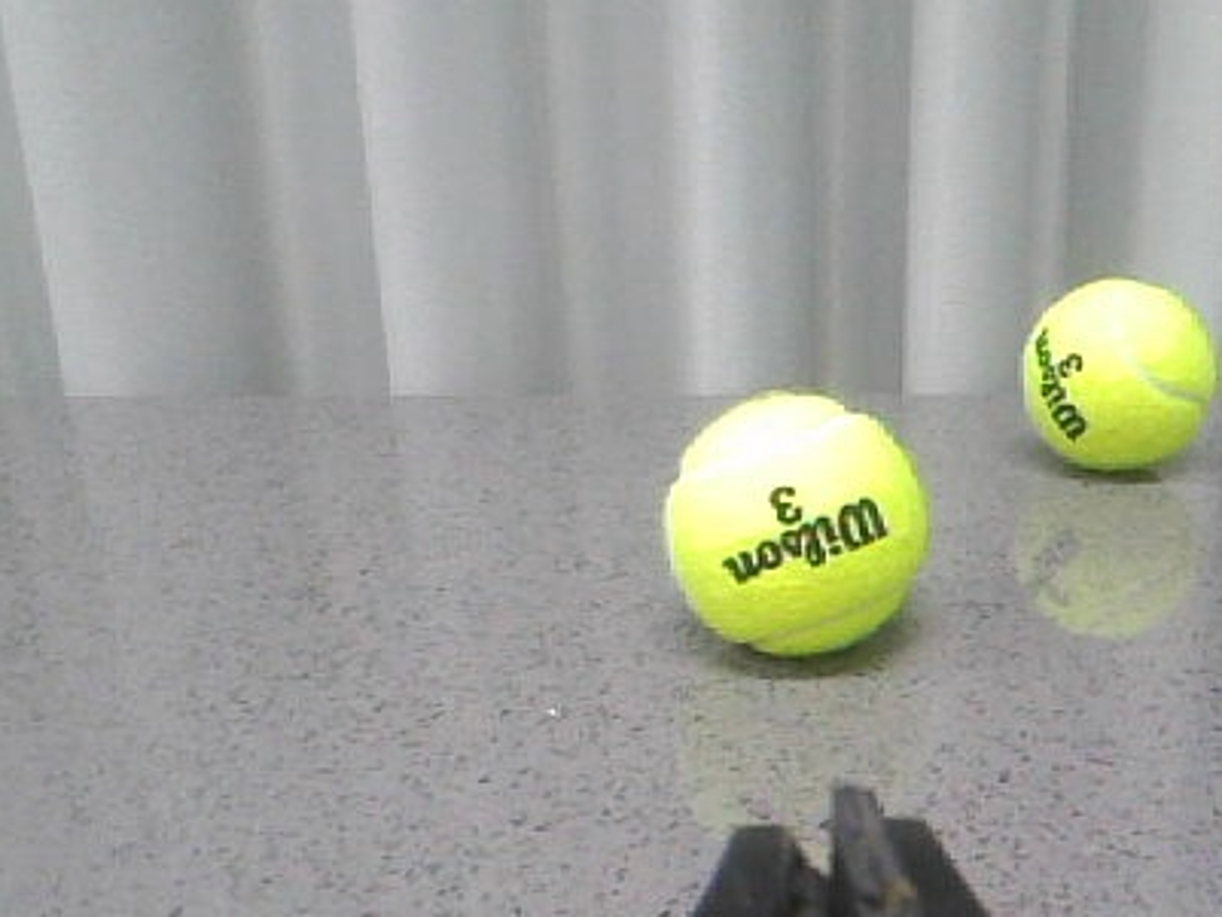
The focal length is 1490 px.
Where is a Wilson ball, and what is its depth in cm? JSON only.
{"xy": [796, 510], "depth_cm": 37.3}
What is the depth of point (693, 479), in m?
0.39
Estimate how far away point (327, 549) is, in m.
0.50
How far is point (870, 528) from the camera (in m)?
0.38
